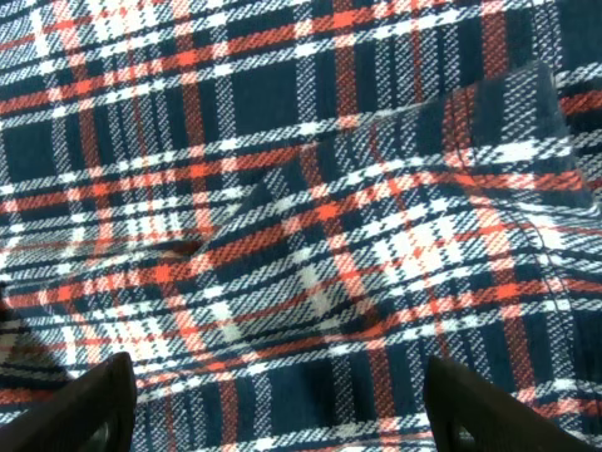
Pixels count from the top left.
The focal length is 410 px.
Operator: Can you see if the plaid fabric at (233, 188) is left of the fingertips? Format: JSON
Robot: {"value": true}
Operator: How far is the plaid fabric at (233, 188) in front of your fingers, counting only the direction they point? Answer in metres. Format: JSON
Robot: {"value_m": 0.052}
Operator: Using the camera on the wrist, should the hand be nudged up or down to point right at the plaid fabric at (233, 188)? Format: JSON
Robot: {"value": "up"}
